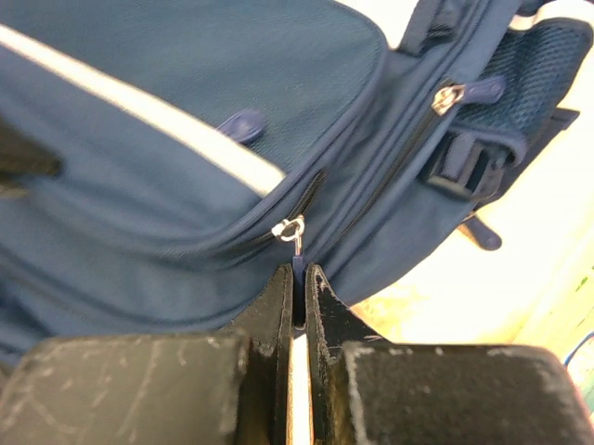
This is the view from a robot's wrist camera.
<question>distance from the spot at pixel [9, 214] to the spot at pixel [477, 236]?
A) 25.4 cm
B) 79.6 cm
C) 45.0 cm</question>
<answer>A</answer>
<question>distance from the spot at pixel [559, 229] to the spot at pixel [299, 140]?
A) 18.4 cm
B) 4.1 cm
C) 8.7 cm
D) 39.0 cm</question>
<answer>A</answer>
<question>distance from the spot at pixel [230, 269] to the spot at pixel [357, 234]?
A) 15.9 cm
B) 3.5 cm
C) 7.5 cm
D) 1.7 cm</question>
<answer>C</answer>
